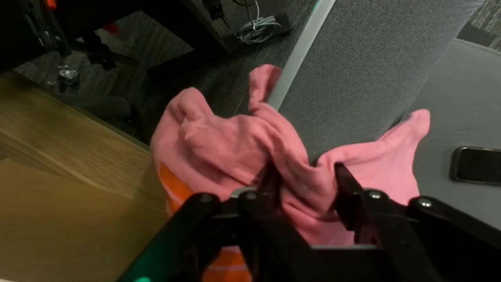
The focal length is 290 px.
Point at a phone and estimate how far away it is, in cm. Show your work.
Position in the image: (475, 165)
Edge pixels: (475, 182), (478, 148)
Size in pixels = √((478 − 475)² + (182 − 148)²) = 34 px
Real size ≈ 7.6 cm
Depth = focal length × real size ÷ size in pixels = 290 × 7.6 ÷ 34 = 64.8 cm
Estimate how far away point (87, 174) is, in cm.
55.5
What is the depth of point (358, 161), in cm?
15.8
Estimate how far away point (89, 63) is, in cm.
127.3
